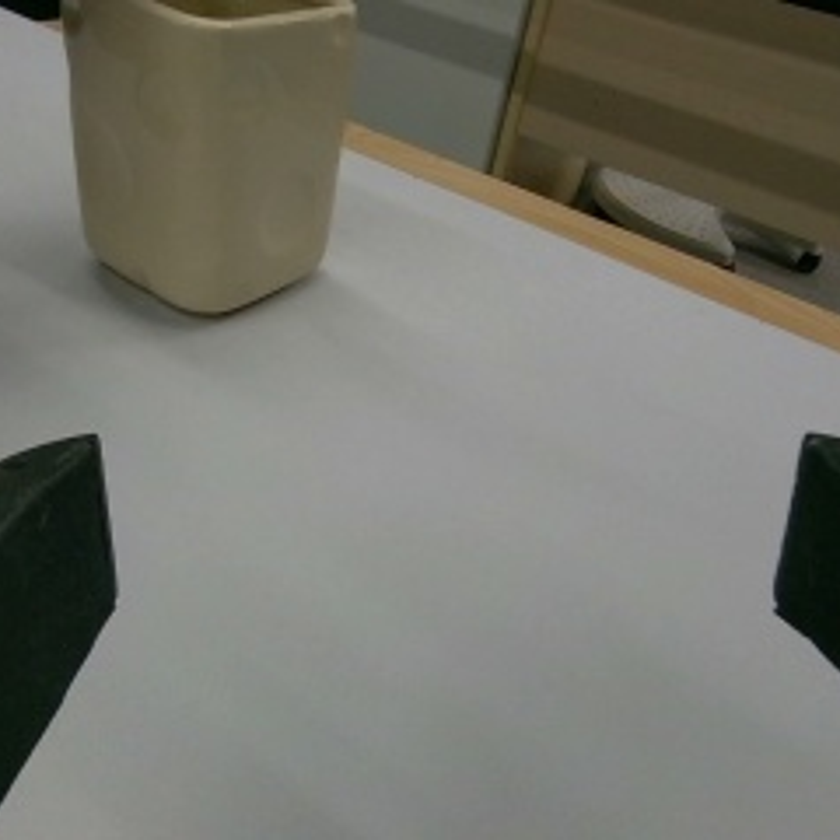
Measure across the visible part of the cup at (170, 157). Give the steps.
Real span ≈ 9.6 cm
Endpoints: (75, 157), (337, 157)
Span in the image = 337 - 75 = 262 px
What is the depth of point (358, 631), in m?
0.196
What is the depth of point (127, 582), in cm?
19.6
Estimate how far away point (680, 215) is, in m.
1.793
